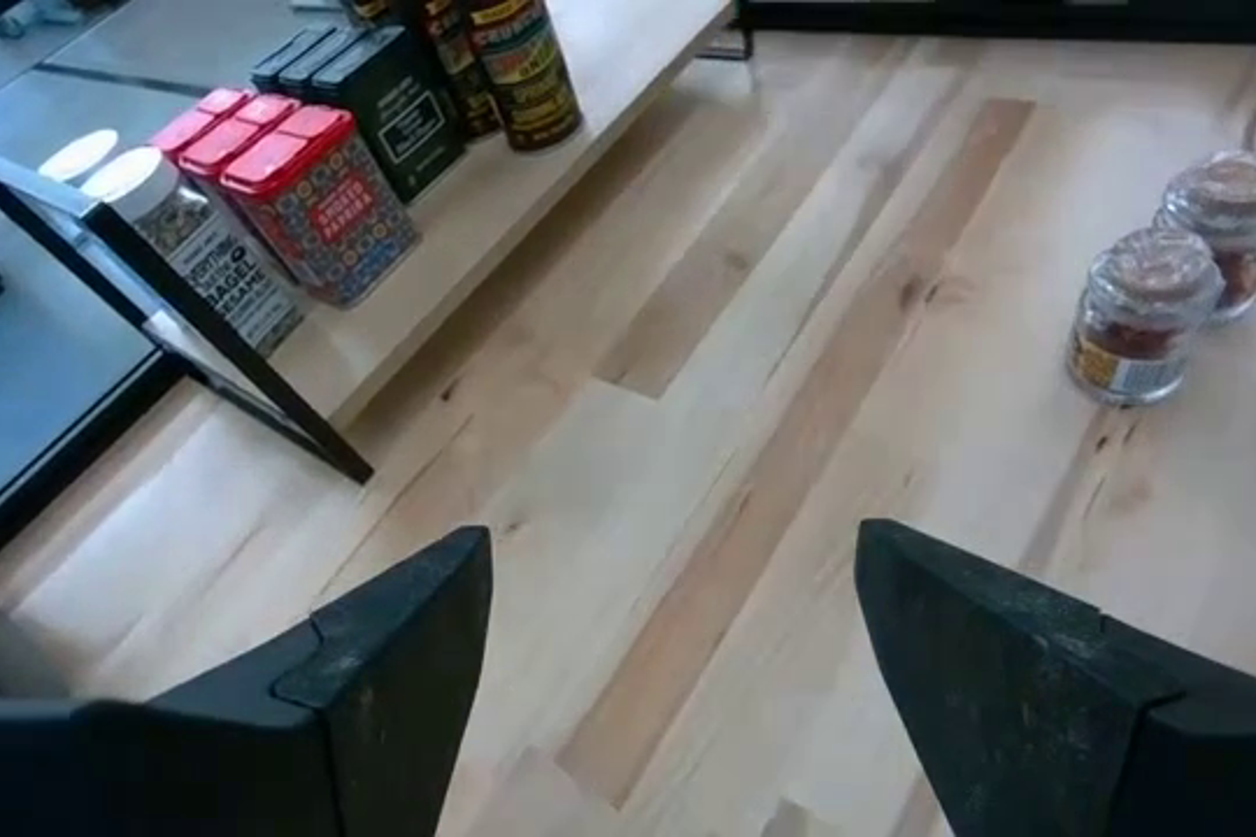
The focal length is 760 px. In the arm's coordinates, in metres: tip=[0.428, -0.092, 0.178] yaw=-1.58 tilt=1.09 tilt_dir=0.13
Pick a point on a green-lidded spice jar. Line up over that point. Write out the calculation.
Green-lidded spice jar: pixel (510, 49)
Where the gripper would land: below the picture
Offset right in the picture ≈ -0.073 m
Offset up in the picture ≈ 0.363 m
Picture right, in the arm's axes = (cos(yaw), sin(yaw)) = (cos(-1.58), sin(-1.58)) = (-0.009, -1.000)
Picture up, in the arm's axes = (-sin(yaw), cos(yaw)) = (1.000, -0.009)
Move = offset right × picture right + offset up × picture up = -0.073 × (-0.009, -1.000) + 0.363 × (1.000, -0.009) = (0.364, 0.070) m
Target = tip + move = (0.428, -0.092) + (0.364, 0.070) = (0.792, -0.022) m
Distance to move = √(0.364² + 0.070²) = 0.371 m
Lined up before the move (within 0.02 m)? 0.371 ≥ 0.02, so no
